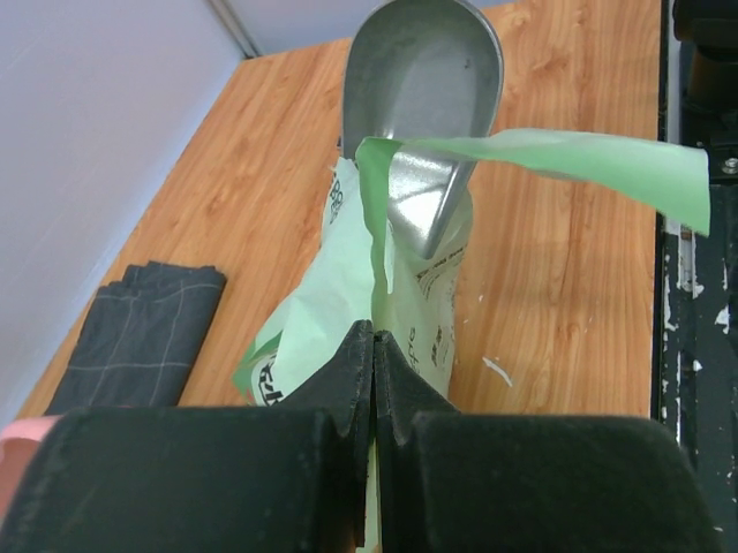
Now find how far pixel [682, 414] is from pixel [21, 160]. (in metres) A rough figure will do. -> Roughly 0.78 m.
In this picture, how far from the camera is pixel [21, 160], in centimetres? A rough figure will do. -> Somewhere near 59 cm.
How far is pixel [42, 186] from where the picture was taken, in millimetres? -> Roughly 611 mm.
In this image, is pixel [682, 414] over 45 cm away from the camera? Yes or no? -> no
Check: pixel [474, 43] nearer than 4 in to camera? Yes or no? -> no
